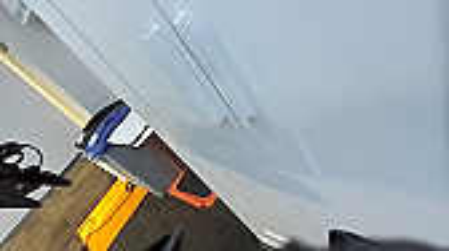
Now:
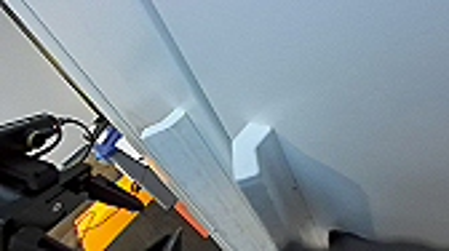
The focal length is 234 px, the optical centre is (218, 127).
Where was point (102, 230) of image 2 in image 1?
[105, 231]
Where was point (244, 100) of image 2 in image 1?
[176, 7]
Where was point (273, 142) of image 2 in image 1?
[187, 18]
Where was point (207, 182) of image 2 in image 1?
[174, 62]
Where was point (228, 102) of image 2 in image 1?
[172, 11]
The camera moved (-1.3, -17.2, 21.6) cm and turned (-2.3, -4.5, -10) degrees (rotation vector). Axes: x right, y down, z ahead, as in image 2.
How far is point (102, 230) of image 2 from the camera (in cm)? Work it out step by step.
Match in image 1: (105, 231)
Lens distortion: small
Without the rotation = (105, 231) rotated by (2.3, 4.5, 10) degrees = (114, 198)
Shift in y = 198 − 230 = -32 px
Pixels from centre = 198 − 127 = 71 px
Depth = (focal length × move down − pixels from centre × move ahead) ÷ shift = (234 × (-17.2) − 71 × 21.6) ÷ (-32) = (-4024.8 − 1533.6) ÷ (-32) = -5558.4 ÷ (-32) = 173.7 cm
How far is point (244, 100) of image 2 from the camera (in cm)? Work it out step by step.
Match in image 1: (176, 7)
Lens distortion: small
Without the rotation = (176, 7) rotated by (2.3, 4.5, 10) degrees = (216, -8)
Shift in y = -8 − 100 = -108 px
Pixels from centre = -8 − 127 = -135 px
Depth = (focal length × move down − pixels from centre × move ahead) ÷ shift = (234 × (-17.2) − (-135) × 21.6) ÷ (-108) = (-4024.8 − (-2916)) ÷ (-108) = -1108.8 ÷ (-108) = 10.3 cm
